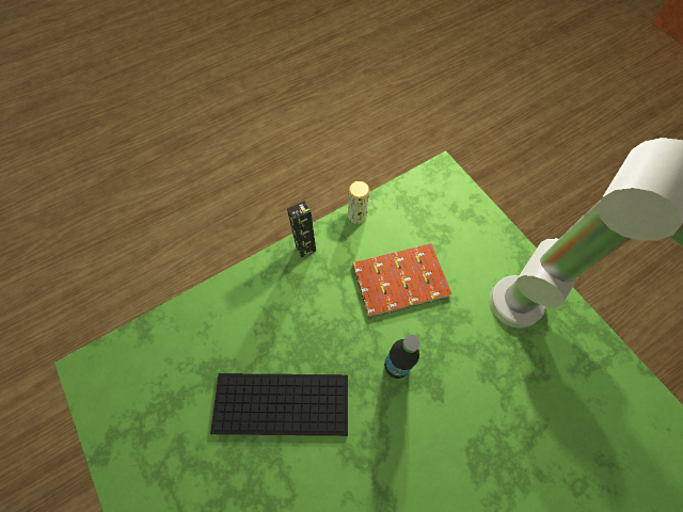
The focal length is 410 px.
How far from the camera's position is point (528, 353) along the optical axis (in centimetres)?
97.9

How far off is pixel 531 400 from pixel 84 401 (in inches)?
40.25

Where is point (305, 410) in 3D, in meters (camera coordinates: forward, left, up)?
(0.910, 0.080, -0.343)

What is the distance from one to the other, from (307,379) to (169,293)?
1298 mm

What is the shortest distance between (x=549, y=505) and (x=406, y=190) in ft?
2.679

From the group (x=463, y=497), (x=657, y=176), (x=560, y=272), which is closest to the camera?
(x=657, y=176)

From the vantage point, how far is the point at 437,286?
1.030m

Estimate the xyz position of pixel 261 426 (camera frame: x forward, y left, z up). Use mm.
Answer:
(897, 174, -373)

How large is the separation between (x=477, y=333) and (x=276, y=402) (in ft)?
1.657

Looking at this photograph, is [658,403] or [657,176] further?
[658,403]

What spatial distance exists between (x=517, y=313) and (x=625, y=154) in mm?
1948

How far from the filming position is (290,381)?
0.937m

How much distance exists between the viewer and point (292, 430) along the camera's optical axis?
893 millimetres

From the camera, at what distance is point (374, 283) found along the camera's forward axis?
1.034 meters

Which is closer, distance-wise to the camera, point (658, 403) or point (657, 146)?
point (657, 146)

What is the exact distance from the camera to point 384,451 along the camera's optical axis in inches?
35.03

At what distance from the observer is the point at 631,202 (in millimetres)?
550

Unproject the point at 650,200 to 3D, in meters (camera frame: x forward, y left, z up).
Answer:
(0.530, -0.400, 0.073)

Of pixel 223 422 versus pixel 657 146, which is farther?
pixel 223 422

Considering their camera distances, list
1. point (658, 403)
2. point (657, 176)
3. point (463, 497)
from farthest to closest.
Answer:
point (658, 403) → point (463, 497) → point (657, 176)

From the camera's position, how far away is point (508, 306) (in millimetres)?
992

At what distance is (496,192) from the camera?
2.229 metres

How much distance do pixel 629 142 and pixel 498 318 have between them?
2042mm
